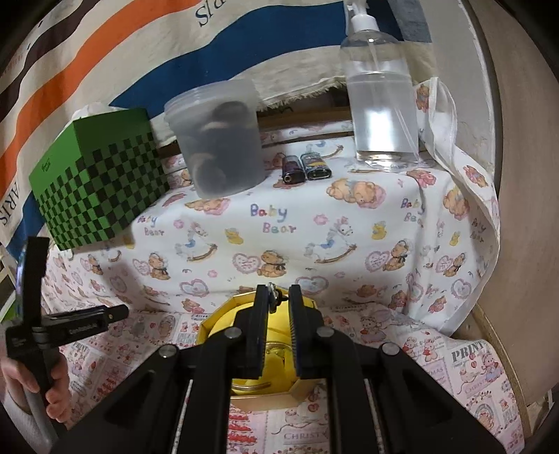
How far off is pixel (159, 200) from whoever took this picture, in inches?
Approximately 9.4 in
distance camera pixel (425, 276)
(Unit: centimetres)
Approximately 17.3 cm
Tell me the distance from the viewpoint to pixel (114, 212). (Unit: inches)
Approximately 6.8 in
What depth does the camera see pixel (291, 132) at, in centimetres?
Approximately 24.4 cm
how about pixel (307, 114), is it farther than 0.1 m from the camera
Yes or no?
Yes
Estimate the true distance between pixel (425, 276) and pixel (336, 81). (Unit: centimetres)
Approximately 22.3 cm
